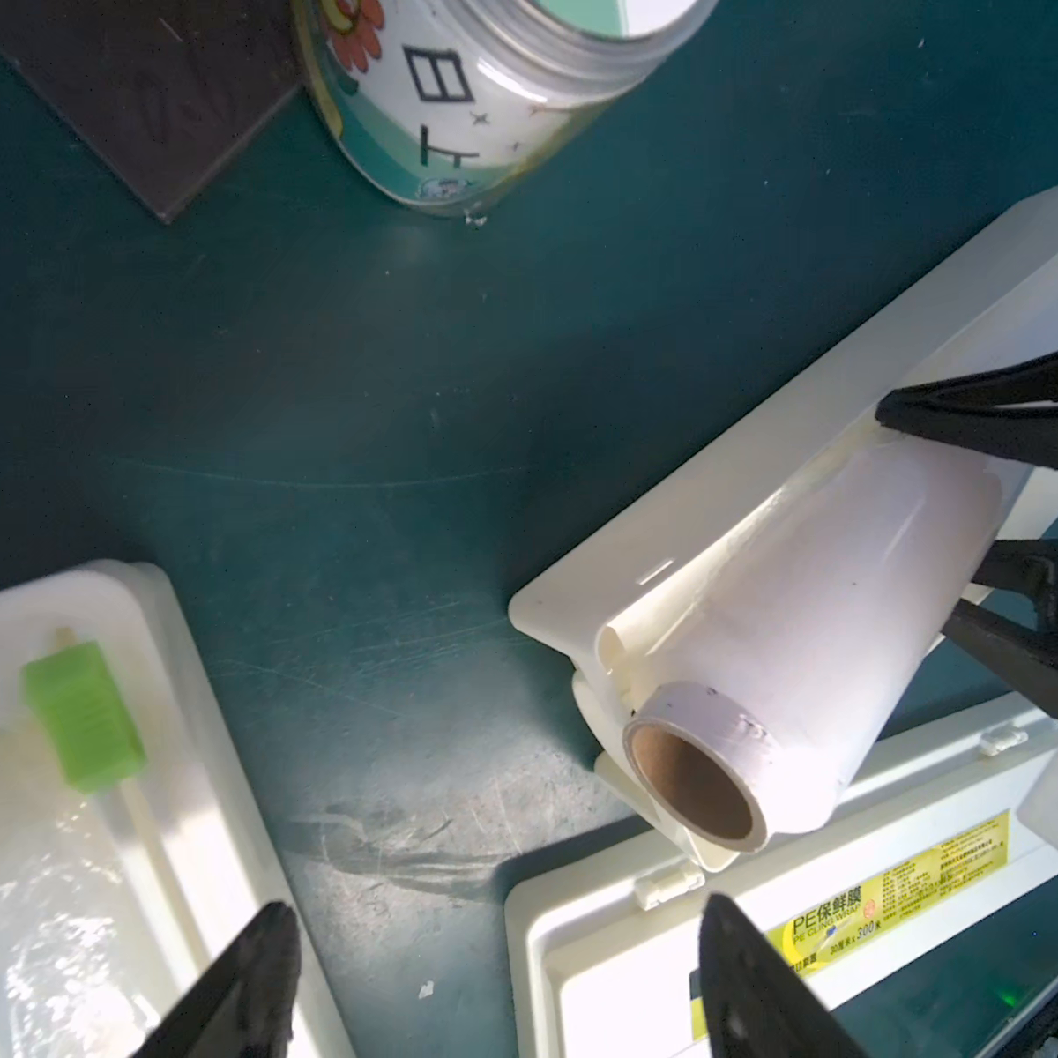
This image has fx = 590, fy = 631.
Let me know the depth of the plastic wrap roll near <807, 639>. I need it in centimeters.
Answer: 14.7
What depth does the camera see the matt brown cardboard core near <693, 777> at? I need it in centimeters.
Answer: 15.1
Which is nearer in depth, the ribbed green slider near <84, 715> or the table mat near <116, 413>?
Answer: ribbed green slider
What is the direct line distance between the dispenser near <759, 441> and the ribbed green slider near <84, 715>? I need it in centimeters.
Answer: 20.5
